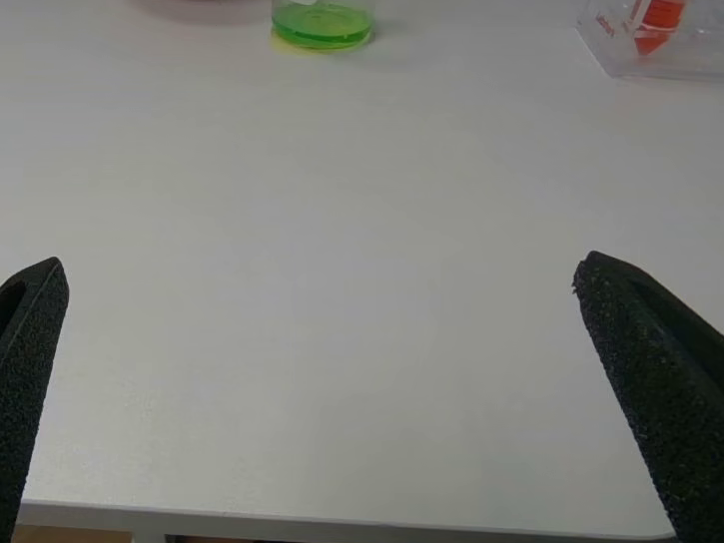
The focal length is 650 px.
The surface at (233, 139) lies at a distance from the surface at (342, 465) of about 20.9 centimeters.
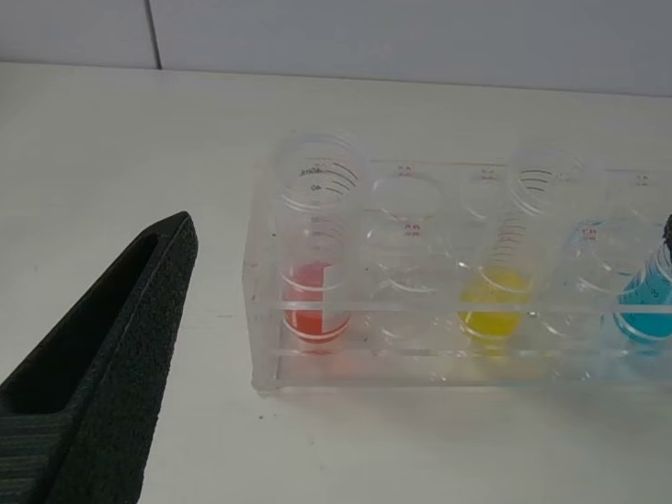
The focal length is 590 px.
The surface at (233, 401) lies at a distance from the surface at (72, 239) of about 13.3 centimeters.
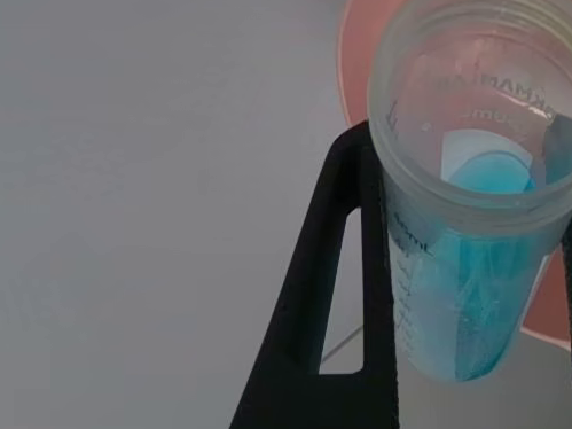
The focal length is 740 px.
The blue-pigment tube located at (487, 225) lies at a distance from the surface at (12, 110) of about 21.6 centimeters.
